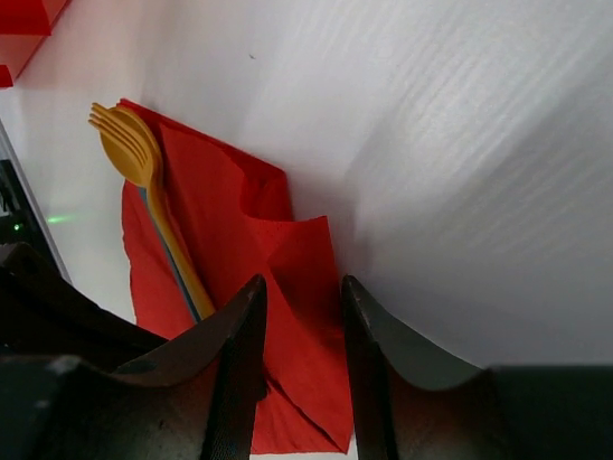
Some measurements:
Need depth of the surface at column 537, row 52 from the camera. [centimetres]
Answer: about 9.6 cm
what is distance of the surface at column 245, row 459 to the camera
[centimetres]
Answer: about 9.7 cm
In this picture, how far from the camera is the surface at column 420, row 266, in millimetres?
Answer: about 133 mm
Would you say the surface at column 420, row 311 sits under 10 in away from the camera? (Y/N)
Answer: Y
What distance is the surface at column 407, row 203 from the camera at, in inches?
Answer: about 5.2 in
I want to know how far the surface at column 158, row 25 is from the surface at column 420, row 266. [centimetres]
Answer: about 17.0 cm
